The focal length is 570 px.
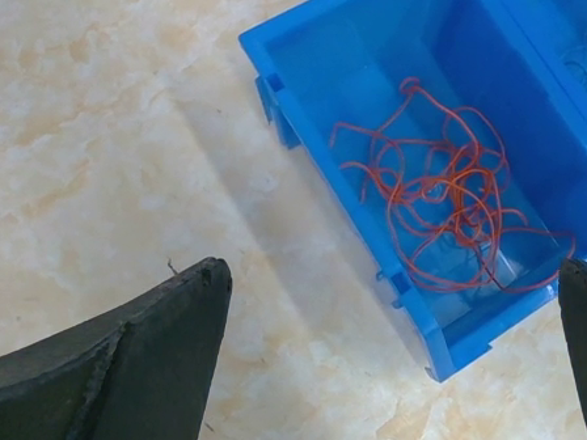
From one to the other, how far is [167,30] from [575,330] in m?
0.413

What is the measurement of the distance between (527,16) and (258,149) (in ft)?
0.706

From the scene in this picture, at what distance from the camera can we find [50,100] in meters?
0.457

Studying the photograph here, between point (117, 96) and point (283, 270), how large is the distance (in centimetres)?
18.4

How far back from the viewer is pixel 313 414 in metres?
0.403

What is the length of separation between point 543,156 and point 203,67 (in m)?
0.265

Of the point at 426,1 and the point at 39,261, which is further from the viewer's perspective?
the point at 39,261

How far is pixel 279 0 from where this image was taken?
45.9cm

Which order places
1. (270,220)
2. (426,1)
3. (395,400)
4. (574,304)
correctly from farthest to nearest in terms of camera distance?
(270,220)
(395,400)
(426,1)
(574,304)

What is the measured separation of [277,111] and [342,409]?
0.210m

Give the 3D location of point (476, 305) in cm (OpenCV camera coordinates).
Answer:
(13.3, 6.3, 40.0)

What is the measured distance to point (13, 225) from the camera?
44.2 centimetres

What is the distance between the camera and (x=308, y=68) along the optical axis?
0.384 metres

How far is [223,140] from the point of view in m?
0.442

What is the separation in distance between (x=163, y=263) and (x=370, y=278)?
149 mm

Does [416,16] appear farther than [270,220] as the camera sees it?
No

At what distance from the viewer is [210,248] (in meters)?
0.428

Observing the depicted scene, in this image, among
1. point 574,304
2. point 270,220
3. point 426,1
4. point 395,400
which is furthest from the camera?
point 270,220

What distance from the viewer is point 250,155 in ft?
1.439

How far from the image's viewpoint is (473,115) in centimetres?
41.9

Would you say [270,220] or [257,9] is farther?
[257,9]

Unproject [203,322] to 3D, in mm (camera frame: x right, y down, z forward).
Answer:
(-20, 23, 135)

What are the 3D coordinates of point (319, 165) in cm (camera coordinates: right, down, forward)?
(1.5, -3.0, 31.8)
